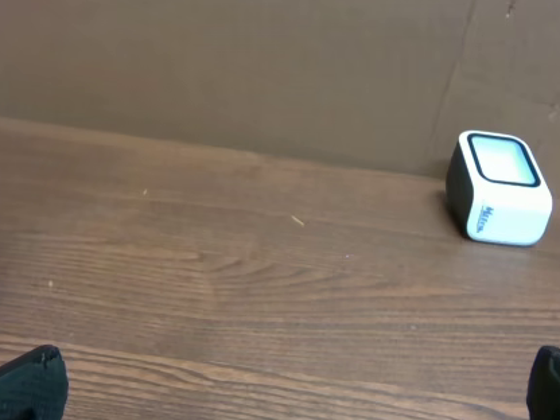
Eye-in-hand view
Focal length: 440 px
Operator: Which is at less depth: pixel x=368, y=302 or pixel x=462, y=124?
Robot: pixel x=368, y=302
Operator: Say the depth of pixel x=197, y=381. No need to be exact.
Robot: 11 inches
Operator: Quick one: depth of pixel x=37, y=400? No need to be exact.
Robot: 3 inches
